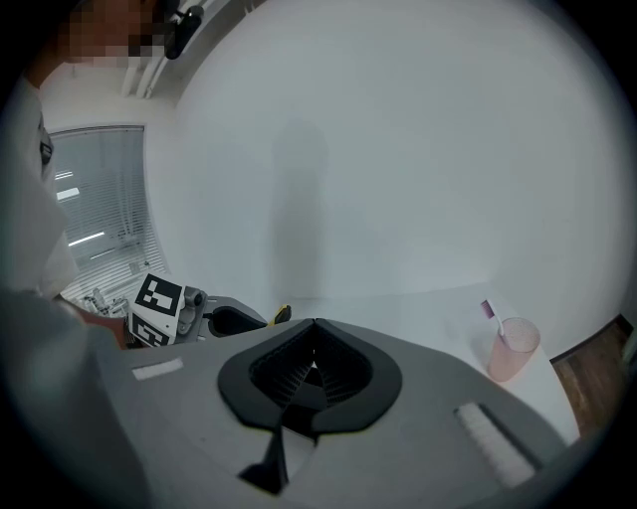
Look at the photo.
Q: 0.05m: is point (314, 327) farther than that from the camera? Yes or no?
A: yes
